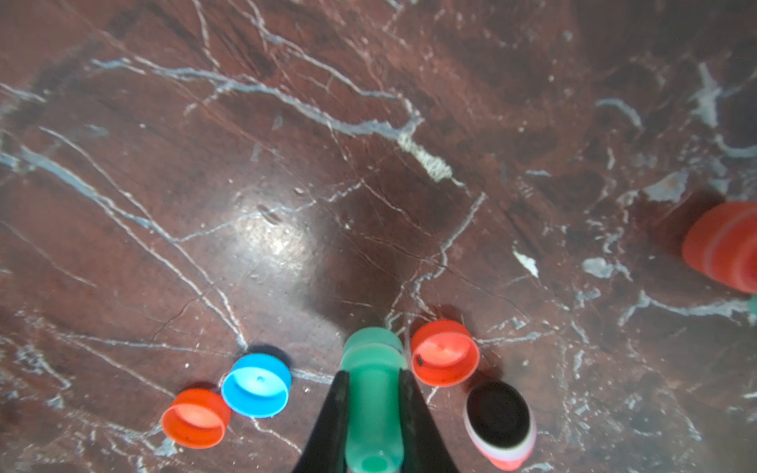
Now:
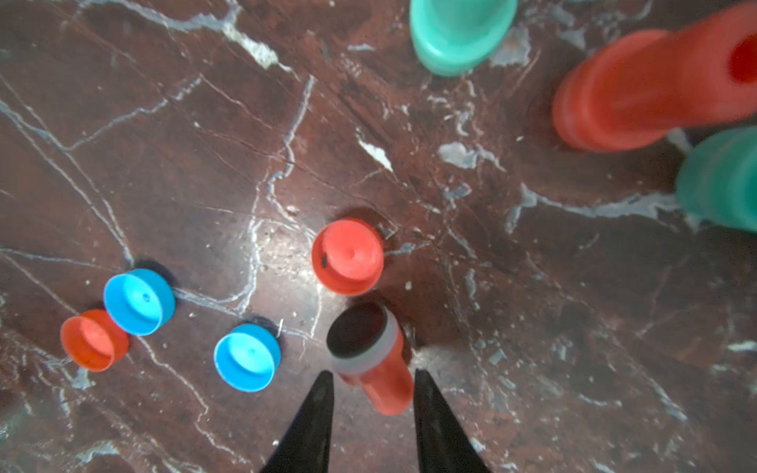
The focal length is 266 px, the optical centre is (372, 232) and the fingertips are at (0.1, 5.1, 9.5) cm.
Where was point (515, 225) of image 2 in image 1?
[626, 320]
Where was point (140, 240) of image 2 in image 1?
[258, 328]
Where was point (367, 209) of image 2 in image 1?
[506, 306]
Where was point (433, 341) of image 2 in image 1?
[534, 401]
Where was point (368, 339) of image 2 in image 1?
[519, 429]
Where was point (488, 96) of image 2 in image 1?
[638, 224]
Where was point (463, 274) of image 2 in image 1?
[573, 354]
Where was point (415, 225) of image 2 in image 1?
[545, 319]
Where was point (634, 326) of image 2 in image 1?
[688, 386]
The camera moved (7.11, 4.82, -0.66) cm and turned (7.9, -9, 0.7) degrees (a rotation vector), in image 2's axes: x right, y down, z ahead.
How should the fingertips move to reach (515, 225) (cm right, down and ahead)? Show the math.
In image 1: (626, 320)
Lens distortion: small
Corrected for the turn = (626, 320) rotated by (-7.9, 9, -0.7) degrees = (745, 382)
Parallax in x = 745 - 515 = 230 px
Pixels from centre = 745 - 372 = 373 px
Depth = (focal length · move right - pixels from centre · move ahead) / parallax = (266 · 7.11 - 373 · (-0.66)) / 230 = (1891.26 - (-246.18)) / 230 = 2137.44 / 230 = 9.3 cm
Right of the camera = (x - centre x) · depth / focal length = (515 - 372) · 9.3 / 266 = 5.0 cm
Down from the camera = (y - centre y) · depth / focal length = (225 - 232) · 9.3 / 266 = -0.2 cm
Offset = (right, down, depth) - fingertips = (5.0, -0.2, 9.3) - (0.1, 5.1, 9.5) = (4.9, -5.3, -0.2) cm
Is that point where the fingertips would close? no
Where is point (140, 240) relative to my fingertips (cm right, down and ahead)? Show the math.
In image 1: (258, 328)
Lens distortion: small
Corrected for the turn = (258, 328) rotated by (-7.9, 9, -0.7) degrees = (301, 367)
Parallax in x = 301 - 140 = 161 px
Pixels from centre = 301 - 372 = -71 px
Depth = (focal length · move right - pixels from centre · move ahead) / parallax = (266 · 7.11 - (-71) · (-0.66)) / 161 = (1891.26 - 46.86) / 161 = 1844.4 / 161 = 11.5 cm
Right of the camera = (x - centre x) · depth / focal length = (140 - 372) · 11.5 / 266 = -10.0 cm
Down from the camera = (y - centre y) · depth / focal length = (240 - 232) · 11.5 / 266 = 0.3 cm
Offset = (right, down, depth) - fingertips = (-10.0, 0.3, 11.5) - (0.1, 5.1, 9.5) = (-10.1, -4.8, 2.0) cm
Is that point where the fingertips would close? no
